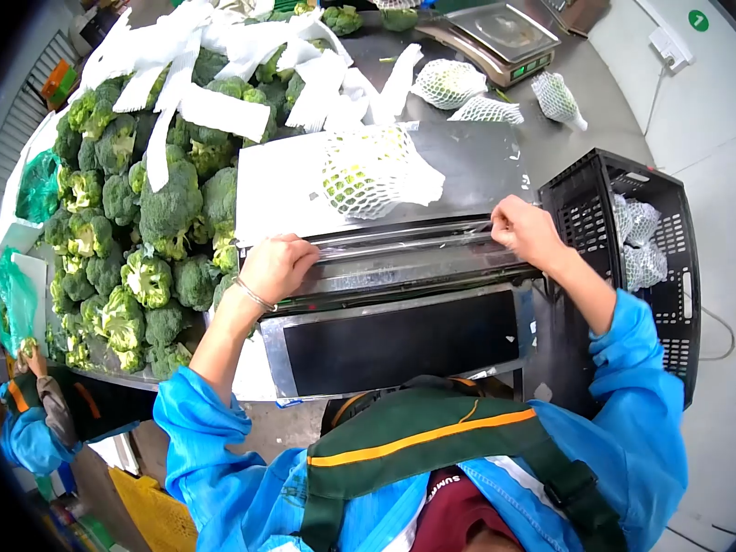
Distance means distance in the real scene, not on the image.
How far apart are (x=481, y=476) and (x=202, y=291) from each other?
56.7 centimetres

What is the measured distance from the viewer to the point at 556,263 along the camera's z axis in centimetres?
29.4

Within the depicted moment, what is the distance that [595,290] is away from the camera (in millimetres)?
266

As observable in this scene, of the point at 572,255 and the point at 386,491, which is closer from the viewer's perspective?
the point at 386,491

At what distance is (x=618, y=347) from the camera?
221mm

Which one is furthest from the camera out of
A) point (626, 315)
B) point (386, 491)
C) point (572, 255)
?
point (572, 255)

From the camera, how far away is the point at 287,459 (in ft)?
0.839

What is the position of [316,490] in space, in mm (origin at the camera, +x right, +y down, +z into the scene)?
(-48, 178, 184)

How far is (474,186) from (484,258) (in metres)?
0.121

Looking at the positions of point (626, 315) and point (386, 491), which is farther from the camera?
point (626, 315)

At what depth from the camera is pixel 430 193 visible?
30.8cm

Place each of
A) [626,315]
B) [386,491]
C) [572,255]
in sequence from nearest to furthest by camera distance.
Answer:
[386,491]
[626,315]
[572,255]

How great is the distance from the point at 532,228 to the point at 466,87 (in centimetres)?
43.9

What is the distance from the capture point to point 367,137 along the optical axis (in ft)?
1.085

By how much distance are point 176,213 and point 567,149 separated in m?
1.012

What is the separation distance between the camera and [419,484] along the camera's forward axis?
171 mm

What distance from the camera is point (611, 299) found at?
25.4 centimetres

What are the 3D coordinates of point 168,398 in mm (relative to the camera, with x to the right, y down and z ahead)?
(-211, 126, 219)

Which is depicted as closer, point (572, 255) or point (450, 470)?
point (450, 470)

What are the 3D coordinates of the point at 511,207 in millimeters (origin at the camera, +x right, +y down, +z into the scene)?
(186, -90, 328)

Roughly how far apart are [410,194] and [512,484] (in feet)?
0.978

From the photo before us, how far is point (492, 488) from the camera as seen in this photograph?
0.147m

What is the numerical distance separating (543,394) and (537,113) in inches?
30.49
